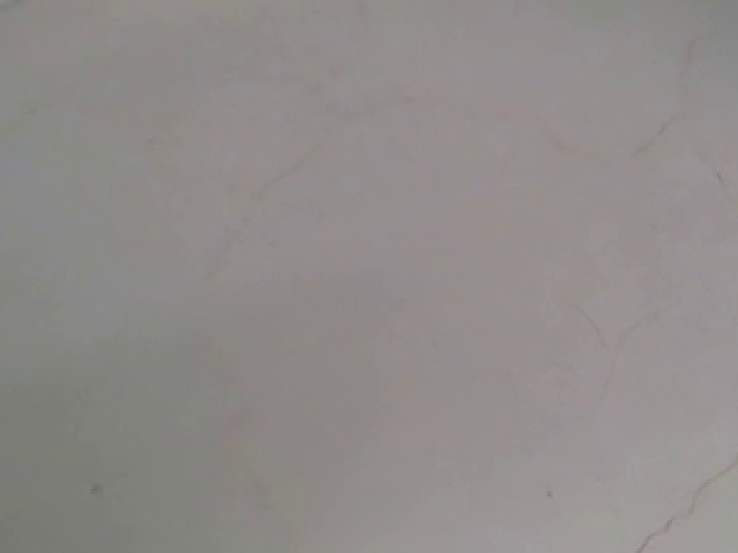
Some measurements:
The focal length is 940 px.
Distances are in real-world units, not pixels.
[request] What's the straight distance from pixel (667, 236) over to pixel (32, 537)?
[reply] 27.1 cm
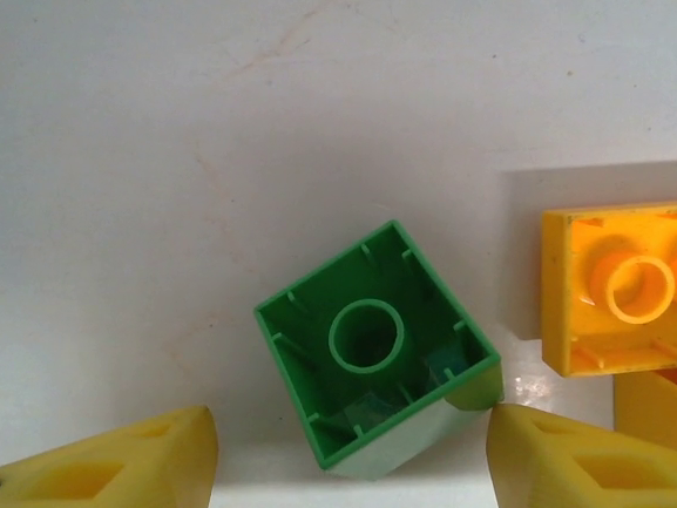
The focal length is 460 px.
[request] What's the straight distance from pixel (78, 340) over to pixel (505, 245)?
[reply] 9.0 cm
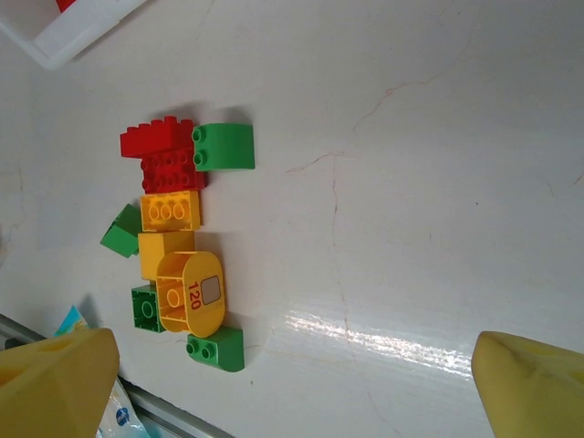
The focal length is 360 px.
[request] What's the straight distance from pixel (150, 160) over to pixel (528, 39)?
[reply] 26.2 cm
